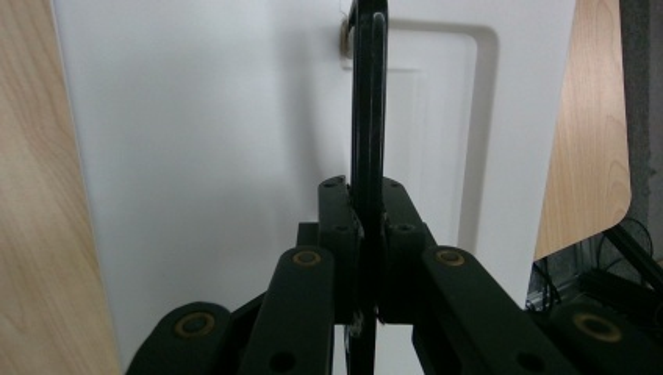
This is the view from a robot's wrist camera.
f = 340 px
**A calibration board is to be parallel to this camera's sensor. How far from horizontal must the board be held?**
18°

